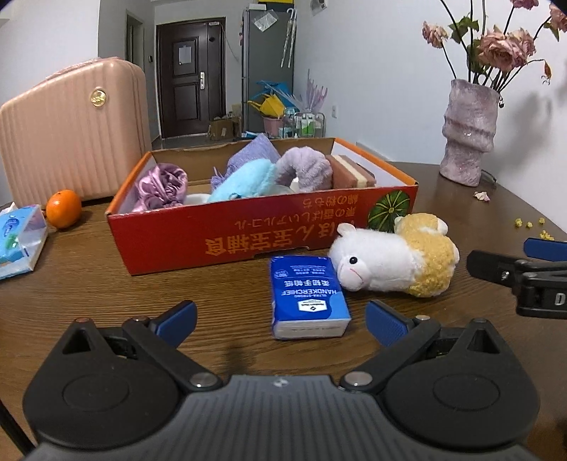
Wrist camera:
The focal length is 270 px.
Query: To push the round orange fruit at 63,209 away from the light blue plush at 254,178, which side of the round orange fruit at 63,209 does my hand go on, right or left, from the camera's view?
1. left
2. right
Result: 2.
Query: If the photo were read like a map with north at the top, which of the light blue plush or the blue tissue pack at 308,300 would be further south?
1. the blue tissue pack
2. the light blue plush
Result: 1.
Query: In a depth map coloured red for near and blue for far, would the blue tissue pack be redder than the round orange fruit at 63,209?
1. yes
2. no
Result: 1.
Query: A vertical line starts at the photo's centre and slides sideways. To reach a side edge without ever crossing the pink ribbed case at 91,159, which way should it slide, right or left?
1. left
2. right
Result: 2.
